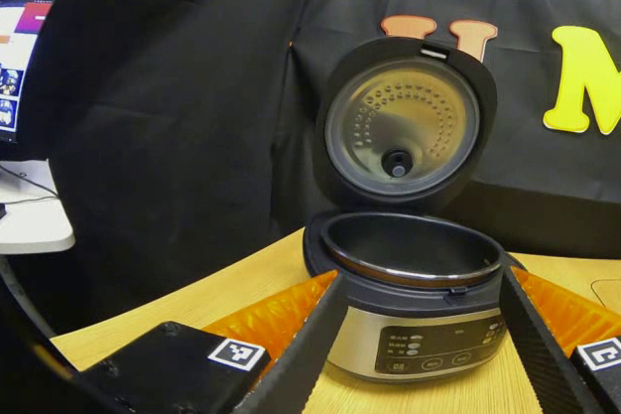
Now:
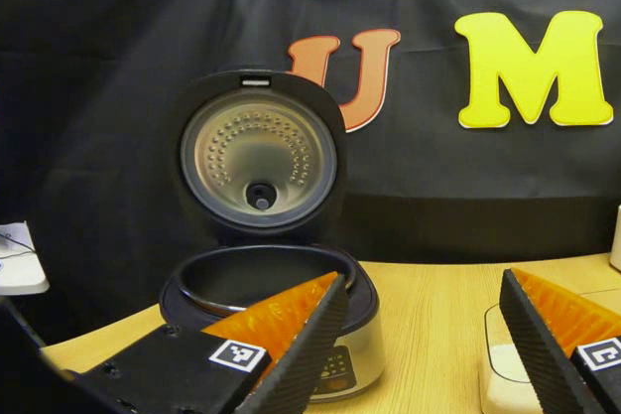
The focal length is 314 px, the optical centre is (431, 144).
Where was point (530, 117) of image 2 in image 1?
[605, 128]
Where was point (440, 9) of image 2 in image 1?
[538, 14]
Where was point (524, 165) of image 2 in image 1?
[592, 170]
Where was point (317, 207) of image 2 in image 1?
[442, 181]
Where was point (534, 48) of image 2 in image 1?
[618, 67]
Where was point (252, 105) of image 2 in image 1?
[418, 74]
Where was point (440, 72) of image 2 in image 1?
[531, 73]
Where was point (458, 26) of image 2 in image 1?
[555, 34]
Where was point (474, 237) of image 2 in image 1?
[535, 229]
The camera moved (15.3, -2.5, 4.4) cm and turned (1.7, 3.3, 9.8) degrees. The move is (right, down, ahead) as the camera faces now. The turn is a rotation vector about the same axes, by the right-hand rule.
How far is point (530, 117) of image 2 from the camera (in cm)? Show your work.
In image 1: (605, 128)
Lens distortion: too large to triangulate
Depth ≈ 64.7 cm
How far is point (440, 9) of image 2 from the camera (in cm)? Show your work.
In image 1: (538, 14)
Lens distortion: too large to triangulate
Depth ≈ 71.2 cm
